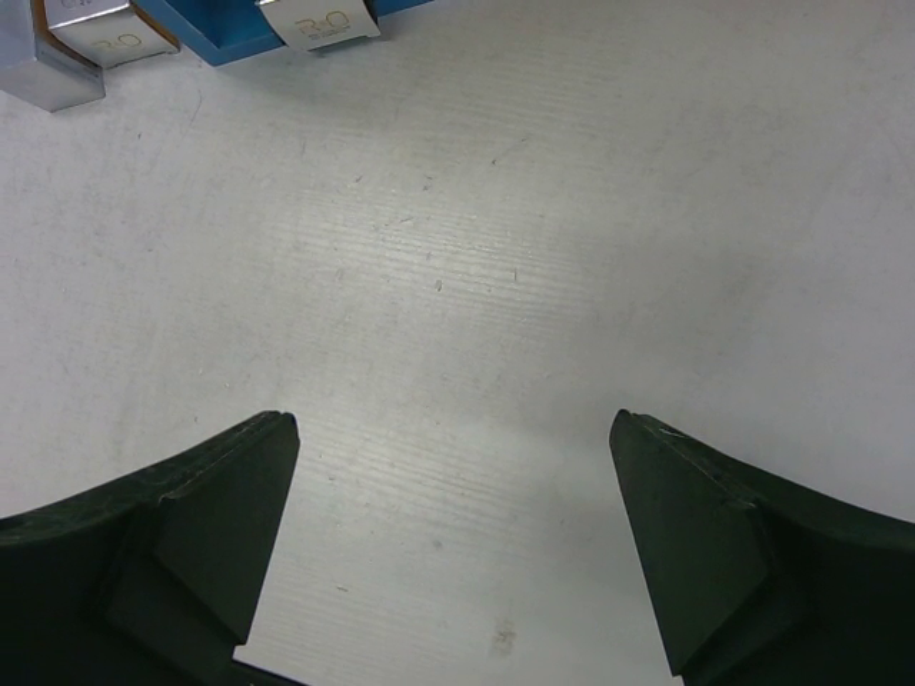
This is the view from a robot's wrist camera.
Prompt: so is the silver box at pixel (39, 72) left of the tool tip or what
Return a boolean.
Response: True

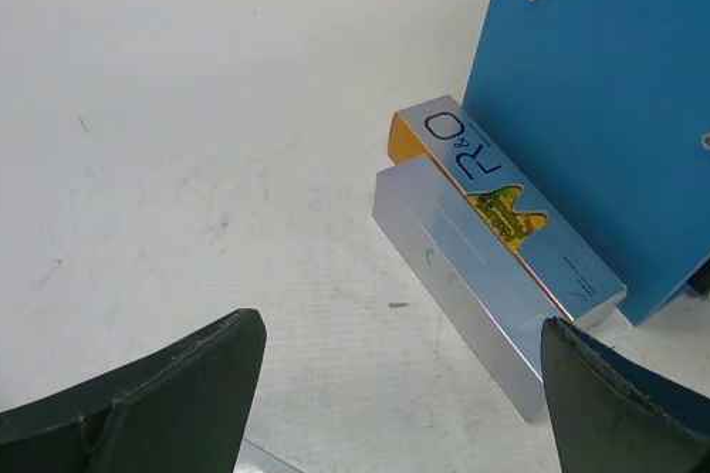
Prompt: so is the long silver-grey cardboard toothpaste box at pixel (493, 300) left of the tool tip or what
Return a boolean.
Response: False

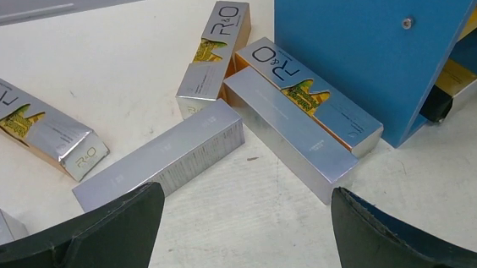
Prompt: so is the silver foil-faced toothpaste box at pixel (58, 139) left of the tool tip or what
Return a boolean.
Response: True

